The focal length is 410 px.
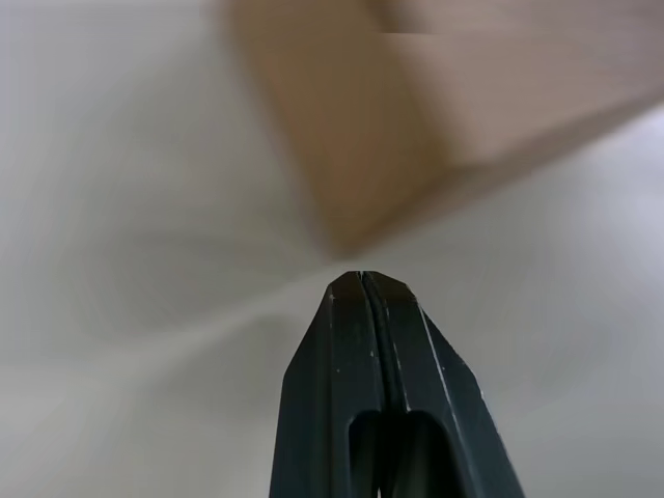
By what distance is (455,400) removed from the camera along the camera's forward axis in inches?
2.33

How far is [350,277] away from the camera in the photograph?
8.5 centimetres

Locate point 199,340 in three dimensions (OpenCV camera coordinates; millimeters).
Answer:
(-33, 23, 101)

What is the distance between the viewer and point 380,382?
6.0 cm

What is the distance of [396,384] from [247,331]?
2.11 inches

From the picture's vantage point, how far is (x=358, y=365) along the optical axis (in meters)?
0.062

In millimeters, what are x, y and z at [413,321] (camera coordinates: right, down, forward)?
(14, 12, 71)

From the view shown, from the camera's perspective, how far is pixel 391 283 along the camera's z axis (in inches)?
3.22

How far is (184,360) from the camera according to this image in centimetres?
9.8

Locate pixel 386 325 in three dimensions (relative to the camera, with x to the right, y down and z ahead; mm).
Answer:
(9, 13, 69)

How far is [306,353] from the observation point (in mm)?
68

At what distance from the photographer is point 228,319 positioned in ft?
0.341

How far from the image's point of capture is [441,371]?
2.46 inches
